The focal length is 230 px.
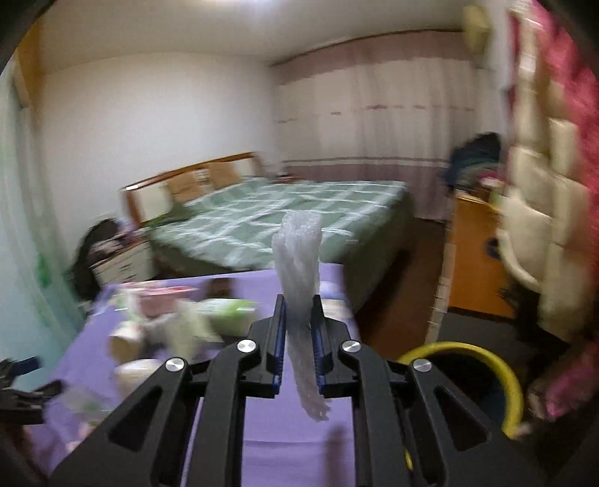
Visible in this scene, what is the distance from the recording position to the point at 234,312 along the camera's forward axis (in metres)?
0.33

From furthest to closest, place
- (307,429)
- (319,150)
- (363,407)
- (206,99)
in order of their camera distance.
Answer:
(319,150), (206,99), (307,429), (363,407)

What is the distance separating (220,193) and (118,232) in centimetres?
116.2

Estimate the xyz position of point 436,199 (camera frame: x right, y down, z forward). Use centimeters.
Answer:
(167.5, -54.4, 237.3)

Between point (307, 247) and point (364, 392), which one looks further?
point (307, 247)

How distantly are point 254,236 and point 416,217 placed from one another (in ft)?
7.38

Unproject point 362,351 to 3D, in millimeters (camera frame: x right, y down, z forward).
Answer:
(23, 37, 72)

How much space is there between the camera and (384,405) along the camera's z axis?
47 millimetres

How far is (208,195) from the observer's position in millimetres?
2226

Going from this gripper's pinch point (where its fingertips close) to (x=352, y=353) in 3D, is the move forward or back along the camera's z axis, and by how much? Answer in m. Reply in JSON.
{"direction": "back", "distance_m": 0.058}

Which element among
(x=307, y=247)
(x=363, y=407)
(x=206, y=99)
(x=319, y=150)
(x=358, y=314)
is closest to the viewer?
(x=363, y=407)

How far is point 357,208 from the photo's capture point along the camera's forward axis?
1.41 metres

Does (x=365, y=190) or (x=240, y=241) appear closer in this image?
(x=240, y=241)

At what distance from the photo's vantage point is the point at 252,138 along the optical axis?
3.05 m

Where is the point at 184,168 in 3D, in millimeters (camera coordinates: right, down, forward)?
(-1305, -880, 2328)

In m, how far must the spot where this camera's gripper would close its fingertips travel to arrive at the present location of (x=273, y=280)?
0.34

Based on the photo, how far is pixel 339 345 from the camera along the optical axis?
3.01 inches

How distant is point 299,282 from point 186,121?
292.4 centimetres

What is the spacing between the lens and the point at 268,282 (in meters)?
0.46

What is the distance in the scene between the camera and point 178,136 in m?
2.21

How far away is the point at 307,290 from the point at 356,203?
4.884 feet

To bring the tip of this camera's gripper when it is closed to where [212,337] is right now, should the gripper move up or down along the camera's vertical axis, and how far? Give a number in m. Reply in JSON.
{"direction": "down", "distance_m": 0.091}

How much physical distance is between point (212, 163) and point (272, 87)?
1778 millimetres

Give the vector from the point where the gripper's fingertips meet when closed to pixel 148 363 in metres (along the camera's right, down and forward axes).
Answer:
(-0.188, 0.112, 0.087)

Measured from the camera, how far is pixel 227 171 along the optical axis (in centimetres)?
262.1

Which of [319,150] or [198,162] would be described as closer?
[198,162]

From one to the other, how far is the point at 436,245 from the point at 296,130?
2562mm
